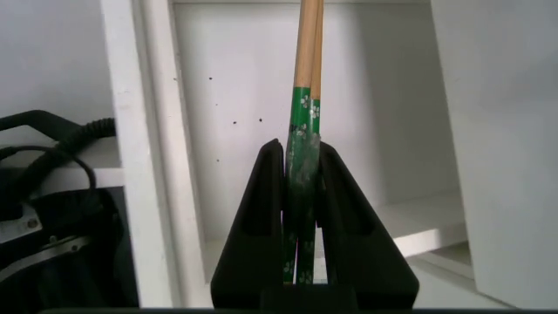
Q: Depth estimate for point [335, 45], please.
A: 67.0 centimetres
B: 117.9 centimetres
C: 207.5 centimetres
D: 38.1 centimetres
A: D
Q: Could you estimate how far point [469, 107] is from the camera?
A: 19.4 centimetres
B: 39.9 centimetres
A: A
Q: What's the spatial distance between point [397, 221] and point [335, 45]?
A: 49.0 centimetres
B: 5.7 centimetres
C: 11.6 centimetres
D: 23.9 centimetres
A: D
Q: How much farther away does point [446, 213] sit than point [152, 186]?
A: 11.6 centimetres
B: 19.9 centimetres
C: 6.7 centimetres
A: A
